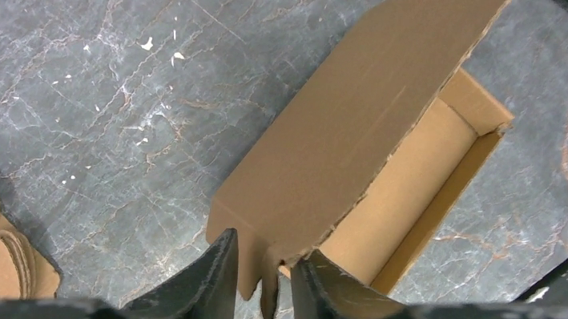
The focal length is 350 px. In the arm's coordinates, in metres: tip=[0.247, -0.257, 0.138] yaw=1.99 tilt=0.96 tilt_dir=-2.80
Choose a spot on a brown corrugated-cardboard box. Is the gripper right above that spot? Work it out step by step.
Brown corrugated-cardboard box: at (352, 175)
Going straight down, the gripper lands at: (262, 236)
Error right in the image ≈ 0.029 m
Error up in the image ≈ 0.022 m
Image right, in the arm's axes = (cos(yaw), sin(yaw)) = (cos(1.99), sin(1.99)) = (-0.407, 0.913)
Image up, in the arm's axes = (-sin(yaw), cos(yaw)) = (-0.913, -0.407)
Move = error right * image right + error up * image up = 0.029 * (-0.407, 0.913) + 0.022 * (-0.913, -0.407) = (-0.032, 0.018) m
Goal = tip + move = (0.247, -0.257) + (-0.032, 0.018) = (0.215, -0.239) m
Length of the move = sqrt((-0.032)^2 + 0.018^2) = 0.037 m
Lined up (within 0.02 m)? 0.037 >= 0.02, so no
